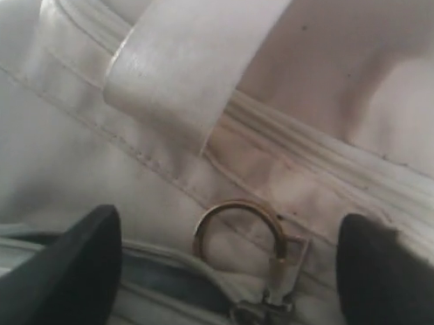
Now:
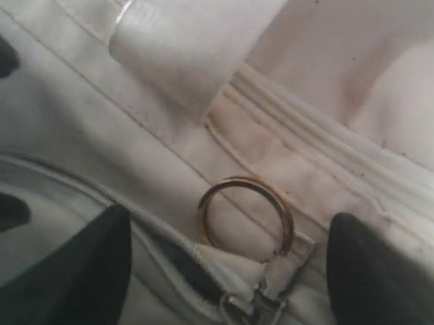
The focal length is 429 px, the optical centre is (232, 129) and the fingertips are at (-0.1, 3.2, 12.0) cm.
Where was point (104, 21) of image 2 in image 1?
[99, 69]
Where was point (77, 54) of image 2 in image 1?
[77, 104]
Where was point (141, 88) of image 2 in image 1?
[140, 129]
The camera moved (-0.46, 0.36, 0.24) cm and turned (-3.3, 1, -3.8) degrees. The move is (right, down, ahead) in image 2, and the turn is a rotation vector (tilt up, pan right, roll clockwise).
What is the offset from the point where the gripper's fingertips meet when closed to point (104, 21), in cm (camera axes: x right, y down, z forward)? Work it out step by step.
Same point in image 1: (99, 69)
Lens distortion: small
With the camera's turn undone = (99, 69) rotated by (3.3, -1, 3.8) degrees = (94, 34)
Parallax in y = 34 − 21 = 13 px
Pixels from centre = 34 − 129 = -95 px
Depth = (focal length × move down − pixels from centre × move ahead) / parallax = (429 × 0.36 − (-95) × 0.24) / 13 = (154.44 − (-22.8)) / 13 = 177.24 / 13 = 13.6 cm
Right of the camera = (x − centre x) × depth / focal length = (104 − 232) × 13.6 / 429 = -4.1 cm
Down from the camera = (y − centre y) × depth / focal length = (21 − 129) × 13.6 / 429 = -3.4 cm
From the fingertips = (right, down, depth) − fingertips = (-4.1, -3.4, 13.6) − (-0.1, 3.2, 12.0) = (-4.0, -6.6, 1.6) cm
Between the fingers? no
